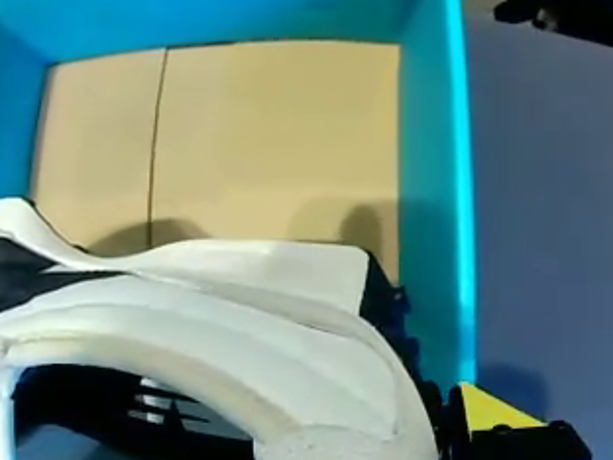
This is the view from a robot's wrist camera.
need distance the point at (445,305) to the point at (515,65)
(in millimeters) Around 266 mm.
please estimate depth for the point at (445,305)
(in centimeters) About 21.3 cm.
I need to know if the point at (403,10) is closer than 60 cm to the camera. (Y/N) Y
